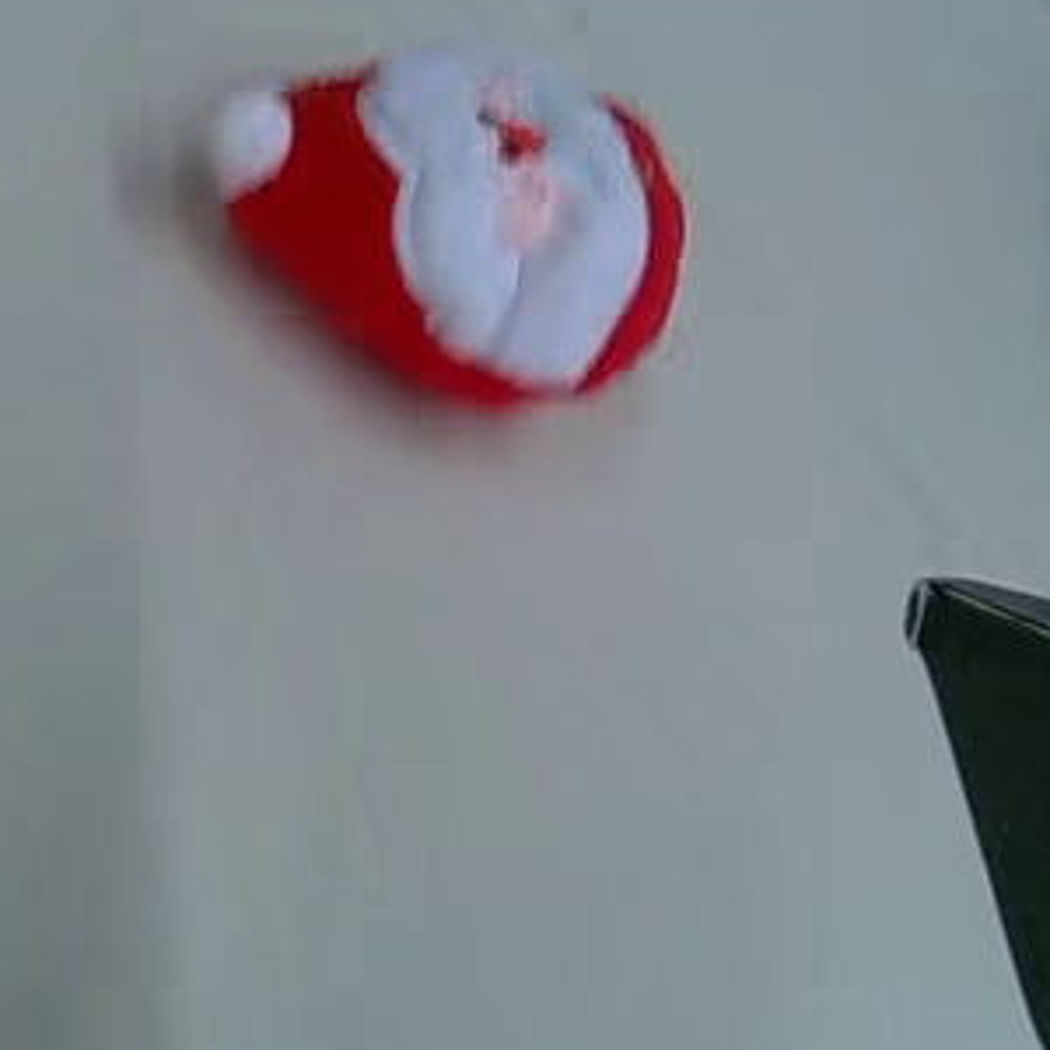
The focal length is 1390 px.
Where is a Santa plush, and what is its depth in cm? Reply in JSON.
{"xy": [470, 211], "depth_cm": 21.6}
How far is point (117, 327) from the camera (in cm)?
20.8
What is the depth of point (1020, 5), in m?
0.56
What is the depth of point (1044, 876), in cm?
8.4
